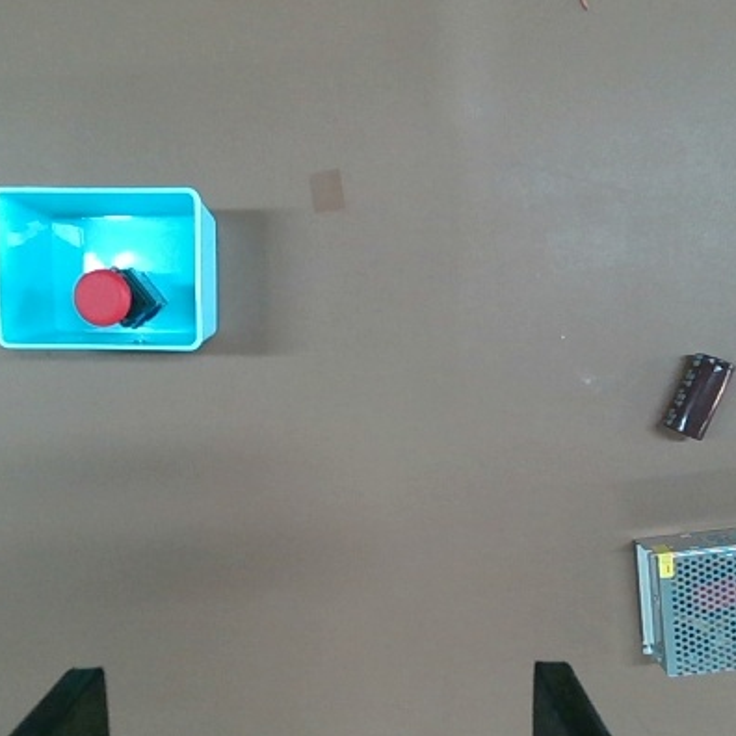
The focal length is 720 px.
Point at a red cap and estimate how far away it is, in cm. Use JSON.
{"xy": [101, 290], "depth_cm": 47.6}
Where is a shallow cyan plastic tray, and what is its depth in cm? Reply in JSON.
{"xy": [56, 235], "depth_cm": 54.5}
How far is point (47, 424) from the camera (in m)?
0.569
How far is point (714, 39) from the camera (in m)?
0.518
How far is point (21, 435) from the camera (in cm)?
57.0
